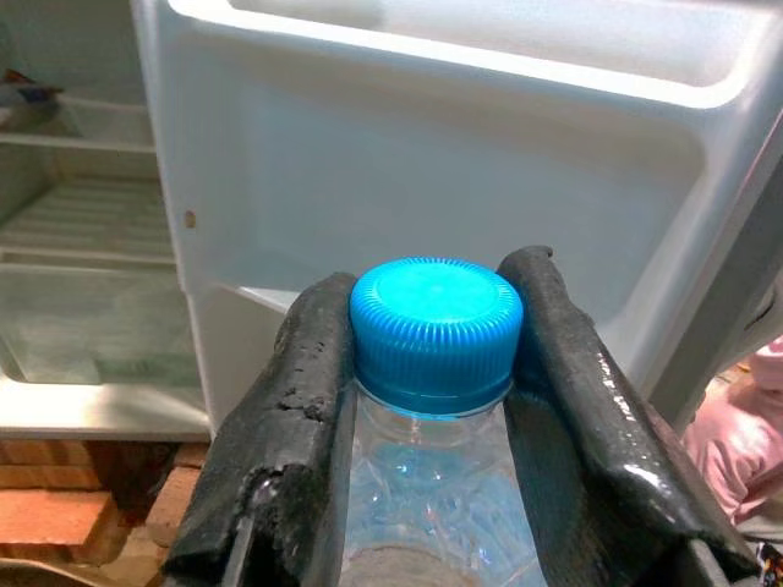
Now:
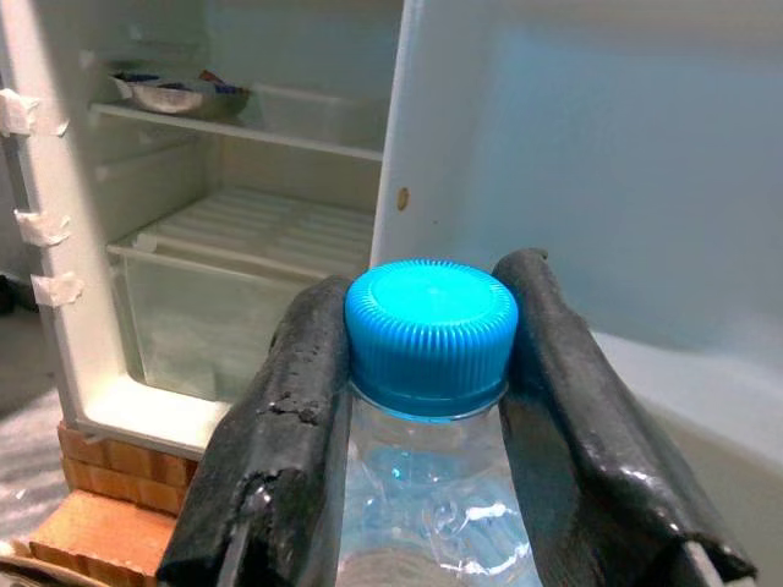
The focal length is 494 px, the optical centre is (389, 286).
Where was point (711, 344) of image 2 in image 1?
hidden
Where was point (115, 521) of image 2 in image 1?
[28, 507]
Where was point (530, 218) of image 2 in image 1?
[301, 216]
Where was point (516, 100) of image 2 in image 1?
[265, 131]
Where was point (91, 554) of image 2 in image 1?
[10, 540]
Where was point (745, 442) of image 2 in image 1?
hidden
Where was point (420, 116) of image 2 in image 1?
[184, 158]
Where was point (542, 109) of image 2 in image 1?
[285, 137]
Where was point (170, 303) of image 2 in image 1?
[32, 306]
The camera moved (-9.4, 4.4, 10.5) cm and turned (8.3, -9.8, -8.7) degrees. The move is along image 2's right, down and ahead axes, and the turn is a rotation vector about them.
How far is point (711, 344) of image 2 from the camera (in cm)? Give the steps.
Match in image 1: hidden, so can't triangulate
Estimated depth ≈ 28.3 cm
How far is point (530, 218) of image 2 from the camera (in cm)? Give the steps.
Match in image 1: (301, 216)
Lens distortion: small
With the camera's turn undone = (301, 216) rotated by (-8.3, 9.8, 8.7) degrees = (393, 283)
Disparity in x = 393 − 530 = -137 px
Pixels from centre = 393 − 389 = 4 px
Depth = (focal length × move right − pixels from centre × move ahead) ÷ disparity = (494 × (-9.4) − 4 × 10.5) ÷ (-137) = (-4643.6 − 42) ÷ (-137) = -4685.6 ÷ (-137) = 34.2 cm
